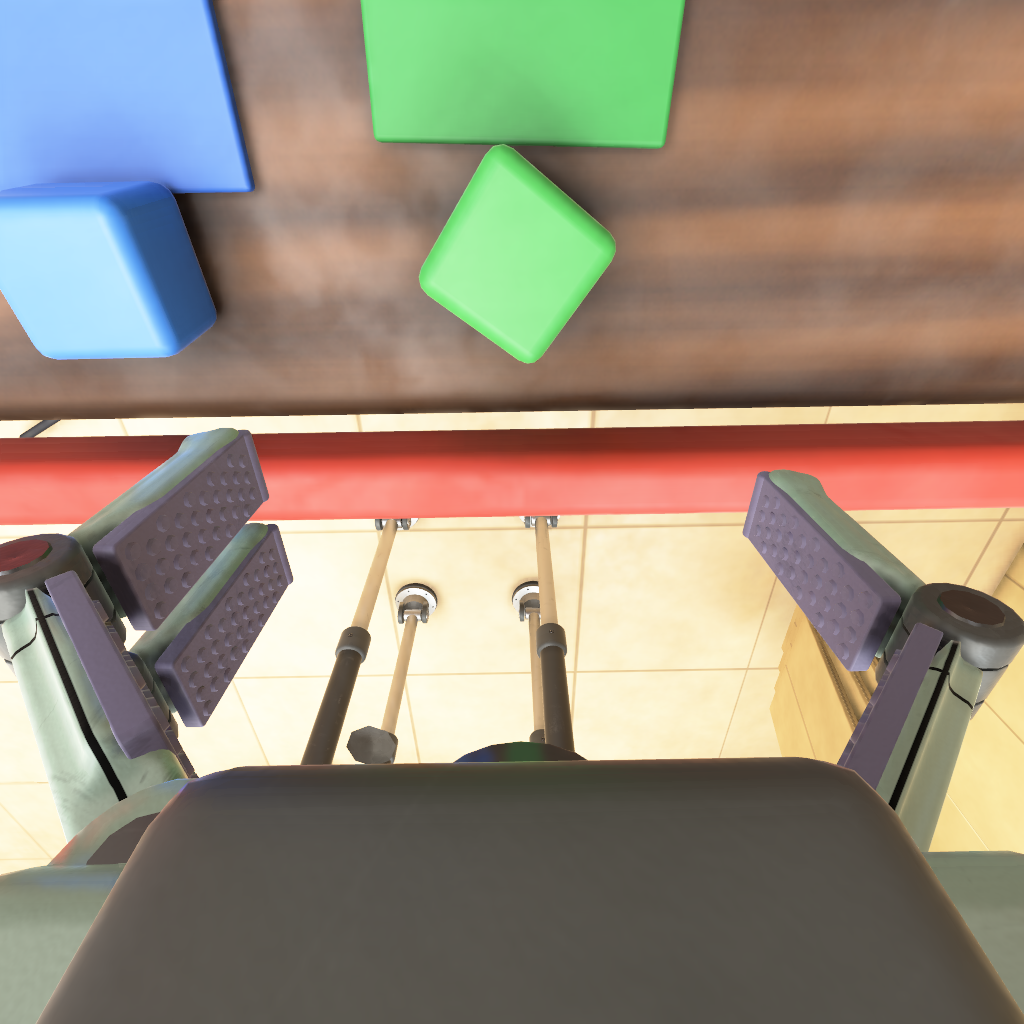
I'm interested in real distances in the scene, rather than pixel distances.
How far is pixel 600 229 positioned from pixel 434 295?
2.23 inches

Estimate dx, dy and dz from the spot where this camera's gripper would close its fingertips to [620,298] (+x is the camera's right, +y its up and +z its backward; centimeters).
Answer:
(4.4, 8.4, -7.6)

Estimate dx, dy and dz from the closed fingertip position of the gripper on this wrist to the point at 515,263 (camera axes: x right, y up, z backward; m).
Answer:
(0.001, 0.078, -0.033)

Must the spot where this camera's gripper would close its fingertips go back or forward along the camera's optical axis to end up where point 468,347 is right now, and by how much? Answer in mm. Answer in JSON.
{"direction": "forward", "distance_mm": 86}

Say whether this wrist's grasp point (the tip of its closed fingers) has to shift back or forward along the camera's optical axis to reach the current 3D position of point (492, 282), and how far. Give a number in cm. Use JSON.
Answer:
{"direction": "forward", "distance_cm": 3.6}

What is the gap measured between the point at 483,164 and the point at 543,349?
0.057 metres

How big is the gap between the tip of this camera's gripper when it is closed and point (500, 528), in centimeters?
99.4

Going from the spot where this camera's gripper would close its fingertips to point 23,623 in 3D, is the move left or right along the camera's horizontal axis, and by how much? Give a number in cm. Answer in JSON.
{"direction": "left", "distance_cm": 6.7}

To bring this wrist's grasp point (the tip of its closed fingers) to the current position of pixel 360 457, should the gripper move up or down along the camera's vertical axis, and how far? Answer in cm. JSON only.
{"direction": "up", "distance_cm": 2.0}

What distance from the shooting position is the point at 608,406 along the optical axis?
23.8 cm

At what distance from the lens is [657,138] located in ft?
0.581

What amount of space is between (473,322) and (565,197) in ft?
0.153

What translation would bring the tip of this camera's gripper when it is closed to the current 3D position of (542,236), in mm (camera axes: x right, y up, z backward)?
(9, 84, -29)

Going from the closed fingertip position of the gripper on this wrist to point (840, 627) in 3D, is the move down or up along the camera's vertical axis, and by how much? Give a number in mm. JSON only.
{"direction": "down", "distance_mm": 23}

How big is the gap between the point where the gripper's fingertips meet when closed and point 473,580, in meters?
1.083

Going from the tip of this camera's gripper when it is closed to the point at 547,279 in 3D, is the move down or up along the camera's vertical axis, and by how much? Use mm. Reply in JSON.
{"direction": "up", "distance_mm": 74}

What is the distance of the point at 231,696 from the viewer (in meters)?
1.398

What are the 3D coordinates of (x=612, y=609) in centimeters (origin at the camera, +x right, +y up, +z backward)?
(24.1, -23.4, -125.0)

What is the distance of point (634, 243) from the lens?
7.83 inches

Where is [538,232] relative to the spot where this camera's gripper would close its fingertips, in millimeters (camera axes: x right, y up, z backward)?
(8, 85, -29)
